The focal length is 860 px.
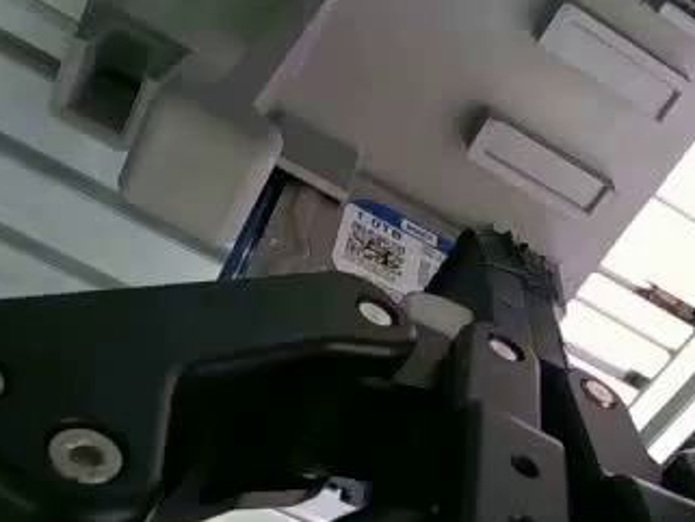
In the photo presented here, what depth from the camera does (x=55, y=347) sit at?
8.2 centimetres

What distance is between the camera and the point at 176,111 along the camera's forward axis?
7.62 inches

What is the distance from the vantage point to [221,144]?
0.194 m

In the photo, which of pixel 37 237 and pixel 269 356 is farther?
pixel 37 237

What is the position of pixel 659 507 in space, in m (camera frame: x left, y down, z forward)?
(-0.035, 0.028, 0.093)

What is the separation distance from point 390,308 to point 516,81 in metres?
0.221

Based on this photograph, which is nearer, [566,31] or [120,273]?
[566,31]

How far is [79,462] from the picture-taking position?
7.1 centimetres

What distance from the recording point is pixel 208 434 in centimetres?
9.8

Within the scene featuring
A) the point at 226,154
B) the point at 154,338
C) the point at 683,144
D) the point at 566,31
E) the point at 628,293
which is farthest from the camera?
the point at 628,293

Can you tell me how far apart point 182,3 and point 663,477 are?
0.261m

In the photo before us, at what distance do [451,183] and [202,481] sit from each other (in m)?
0.251

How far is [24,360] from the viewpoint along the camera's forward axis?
0.259ft

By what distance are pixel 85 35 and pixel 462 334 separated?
0.228 metres

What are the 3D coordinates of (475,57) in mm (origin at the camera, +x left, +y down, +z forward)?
(-47, -73, 315)

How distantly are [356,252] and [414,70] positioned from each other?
0.252 feet

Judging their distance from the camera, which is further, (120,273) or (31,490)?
(120,273)

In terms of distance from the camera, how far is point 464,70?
31.7 cm

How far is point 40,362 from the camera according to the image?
0.261ft

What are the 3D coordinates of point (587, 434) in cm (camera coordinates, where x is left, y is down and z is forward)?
(-3.2, 2.3, 10.9)

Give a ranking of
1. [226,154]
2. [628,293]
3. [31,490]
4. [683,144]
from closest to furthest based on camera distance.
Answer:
1. [31,490]
2. [226,154]
3. [683,144]
4. [628,293]

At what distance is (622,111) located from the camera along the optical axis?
316 millimetres

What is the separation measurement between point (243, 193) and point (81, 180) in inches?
7.37
